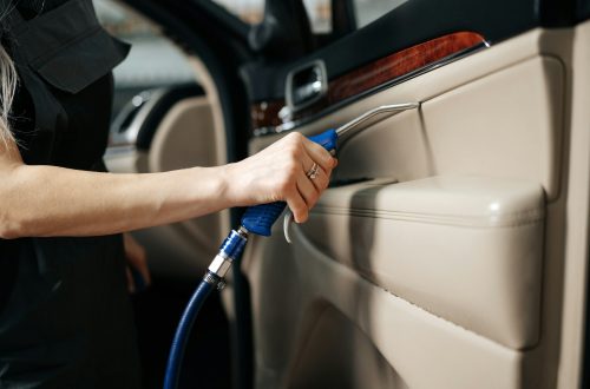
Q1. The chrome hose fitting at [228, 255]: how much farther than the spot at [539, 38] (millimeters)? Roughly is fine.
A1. 154 mm

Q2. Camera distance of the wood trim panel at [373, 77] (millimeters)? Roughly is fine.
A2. 1022 mm

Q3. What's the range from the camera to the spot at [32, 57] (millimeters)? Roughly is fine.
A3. 933 mm

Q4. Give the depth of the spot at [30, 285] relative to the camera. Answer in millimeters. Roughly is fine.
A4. 964 mm

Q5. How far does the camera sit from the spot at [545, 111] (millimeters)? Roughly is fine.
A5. 772 mm

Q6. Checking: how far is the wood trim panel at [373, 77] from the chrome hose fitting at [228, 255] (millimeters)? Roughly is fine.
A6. 282 mm

